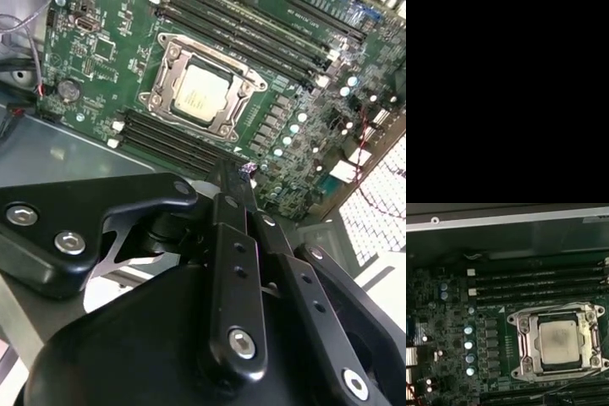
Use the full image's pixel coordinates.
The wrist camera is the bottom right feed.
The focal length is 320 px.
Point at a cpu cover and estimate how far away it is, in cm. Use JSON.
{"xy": [593, 341], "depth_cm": 32.9}
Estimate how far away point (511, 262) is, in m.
0.343
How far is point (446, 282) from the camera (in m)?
0.339
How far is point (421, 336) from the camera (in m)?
0.329
